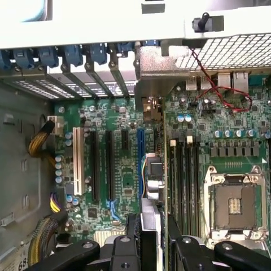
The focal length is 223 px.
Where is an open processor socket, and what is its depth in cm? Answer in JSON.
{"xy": [233, 206], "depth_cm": 27.9}
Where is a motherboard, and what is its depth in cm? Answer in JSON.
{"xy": [123, 186], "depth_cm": 29.2}
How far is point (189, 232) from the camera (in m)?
0.280
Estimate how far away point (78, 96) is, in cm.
28.0
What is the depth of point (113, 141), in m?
0.292
